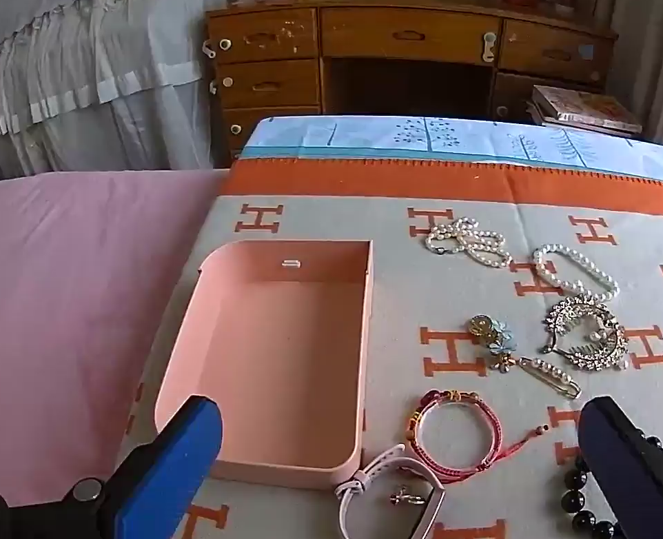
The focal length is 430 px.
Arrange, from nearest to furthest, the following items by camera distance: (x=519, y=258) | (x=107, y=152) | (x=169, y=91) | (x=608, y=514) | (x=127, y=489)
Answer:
(x=127, y=489) < (x=608, y=514) < (x=519, y=258) < (x=169, y=91) < (x=107, y=152)

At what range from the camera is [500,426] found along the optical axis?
25.1cm

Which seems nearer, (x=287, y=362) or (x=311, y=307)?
(x=287, y=362)

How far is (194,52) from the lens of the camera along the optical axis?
1.183 meters

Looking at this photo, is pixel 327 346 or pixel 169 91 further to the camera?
pixel 169 91

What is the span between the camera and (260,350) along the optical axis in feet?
1.037

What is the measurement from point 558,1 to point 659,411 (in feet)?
4.324

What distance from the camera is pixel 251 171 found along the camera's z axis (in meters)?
0.496

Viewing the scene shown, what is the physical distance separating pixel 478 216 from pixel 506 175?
9.2 cm

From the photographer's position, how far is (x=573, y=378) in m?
0.272

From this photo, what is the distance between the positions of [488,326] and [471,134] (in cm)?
32.4

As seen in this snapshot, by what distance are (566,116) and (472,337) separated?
747 millimetres

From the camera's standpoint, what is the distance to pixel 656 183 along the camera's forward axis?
437 mm

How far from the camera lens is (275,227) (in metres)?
0.419

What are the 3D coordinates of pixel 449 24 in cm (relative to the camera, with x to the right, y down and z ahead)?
(29.0, -66.1, 96.8)

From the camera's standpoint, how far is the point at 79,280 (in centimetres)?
58.2

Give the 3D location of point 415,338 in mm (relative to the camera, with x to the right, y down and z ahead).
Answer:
(63, 52, 315)

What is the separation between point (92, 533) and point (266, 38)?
49.56 inches

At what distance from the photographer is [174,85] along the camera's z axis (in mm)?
1171

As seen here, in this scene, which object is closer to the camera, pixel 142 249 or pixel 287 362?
pixel 287 362

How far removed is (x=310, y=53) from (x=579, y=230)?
981mm

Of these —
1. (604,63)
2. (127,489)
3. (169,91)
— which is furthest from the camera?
(169,91)

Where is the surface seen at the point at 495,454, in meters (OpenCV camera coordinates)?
(0.102, 0.119, 0.239)
